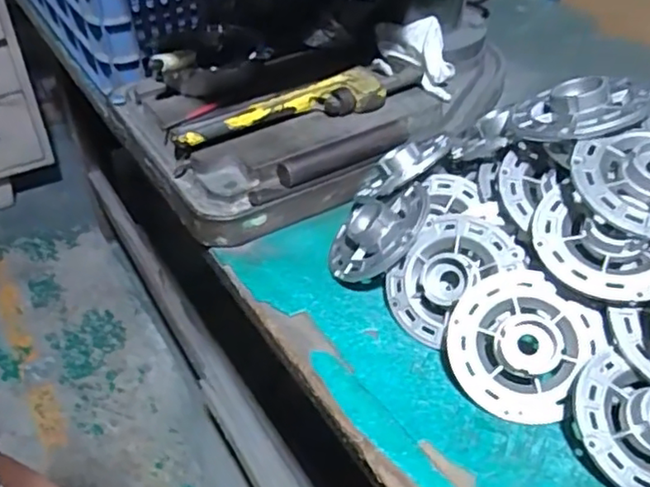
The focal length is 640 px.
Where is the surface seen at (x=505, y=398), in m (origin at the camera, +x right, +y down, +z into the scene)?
(0.132, 0.115, 0.491)

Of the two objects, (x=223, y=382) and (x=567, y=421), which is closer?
(x=567, y=421)

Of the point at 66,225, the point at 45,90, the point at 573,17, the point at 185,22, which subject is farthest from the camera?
the point at 45,90

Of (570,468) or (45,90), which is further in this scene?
(45,90)

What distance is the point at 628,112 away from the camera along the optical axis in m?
0.509

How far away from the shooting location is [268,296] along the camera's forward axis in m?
0.584

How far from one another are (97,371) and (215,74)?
2.956ft

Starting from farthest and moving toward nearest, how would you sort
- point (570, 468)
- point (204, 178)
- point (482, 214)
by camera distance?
1. point (204, 178)
2. point (482, 214)
3. point (570, 468)

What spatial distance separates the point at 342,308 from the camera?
576 millimetres

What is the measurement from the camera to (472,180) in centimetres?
60.6

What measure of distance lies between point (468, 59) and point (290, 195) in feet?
1.062

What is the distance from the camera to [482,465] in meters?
0.461

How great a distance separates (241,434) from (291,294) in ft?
1.719

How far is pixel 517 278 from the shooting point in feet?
1.677

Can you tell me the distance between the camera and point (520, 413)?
49.0cm

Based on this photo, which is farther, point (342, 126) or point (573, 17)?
point (573, 17)

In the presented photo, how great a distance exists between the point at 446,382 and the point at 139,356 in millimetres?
1031

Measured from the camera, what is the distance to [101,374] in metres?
1.364

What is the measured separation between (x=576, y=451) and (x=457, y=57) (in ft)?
1.610

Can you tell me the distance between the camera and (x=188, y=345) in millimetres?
1134

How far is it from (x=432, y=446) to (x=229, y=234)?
27.8cm

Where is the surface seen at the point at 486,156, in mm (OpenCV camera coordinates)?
(142, -78, 593)

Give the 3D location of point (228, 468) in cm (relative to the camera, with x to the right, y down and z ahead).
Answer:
(-18.7, 43.1, 120.2)
